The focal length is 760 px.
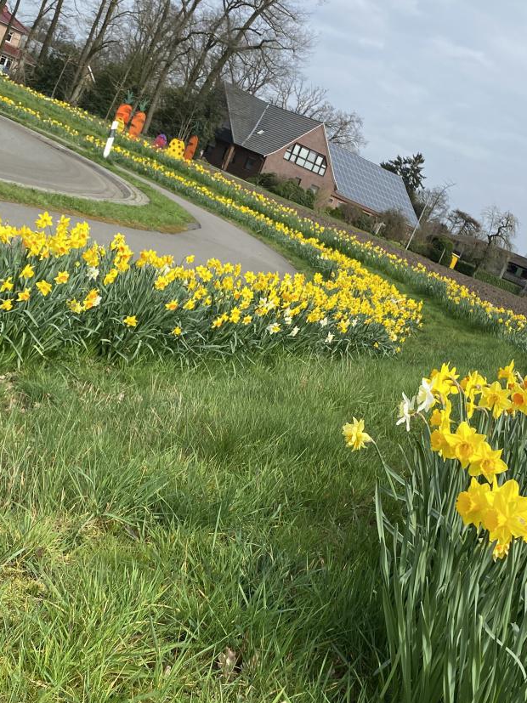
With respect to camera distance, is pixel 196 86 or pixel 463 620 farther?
pixel 196 86

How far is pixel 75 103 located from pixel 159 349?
4454 cm

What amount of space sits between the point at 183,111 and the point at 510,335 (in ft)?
145

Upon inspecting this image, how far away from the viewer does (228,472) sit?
3326 mm

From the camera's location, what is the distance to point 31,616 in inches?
81.2

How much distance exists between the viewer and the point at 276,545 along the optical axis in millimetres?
2824

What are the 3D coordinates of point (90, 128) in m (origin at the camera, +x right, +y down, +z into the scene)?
(-6.31, -8.18, 28.59)

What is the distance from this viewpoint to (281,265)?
15.0 m

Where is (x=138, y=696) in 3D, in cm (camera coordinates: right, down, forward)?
(-31, 86, 190)

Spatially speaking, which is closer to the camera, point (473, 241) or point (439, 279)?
point (439, 279)

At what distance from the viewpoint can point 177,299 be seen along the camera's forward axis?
19.0ft

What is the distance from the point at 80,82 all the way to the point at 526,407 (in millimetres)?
49269

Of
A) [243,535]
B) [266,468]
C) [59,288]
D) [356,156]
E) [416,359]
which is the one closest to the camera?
[243,535]

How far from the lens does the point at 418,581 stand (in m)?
2.03

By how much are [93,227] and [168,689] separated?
30.4 feet

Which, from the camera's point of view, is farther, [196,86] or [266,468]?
[196,86]

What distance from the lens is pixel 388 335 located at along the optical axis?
9695mm

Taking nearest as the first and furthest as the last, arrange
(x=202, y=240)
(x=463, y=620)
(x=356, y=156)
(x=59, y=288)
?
(x=463, y=620)
(x=59, y=288)
(x=202, y=240)
(x=356, y=156)

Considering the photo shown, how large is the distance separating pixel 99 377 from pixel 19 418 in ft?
3.81

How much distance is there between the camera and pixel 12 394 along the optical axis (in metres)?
4.32

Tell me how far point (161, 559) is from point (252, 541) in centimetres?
37

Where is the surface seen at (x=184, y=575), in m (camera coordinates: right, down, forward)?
(-0.25, 0.72, 2.42)

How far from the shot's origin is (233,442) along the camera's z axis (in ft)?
12.3
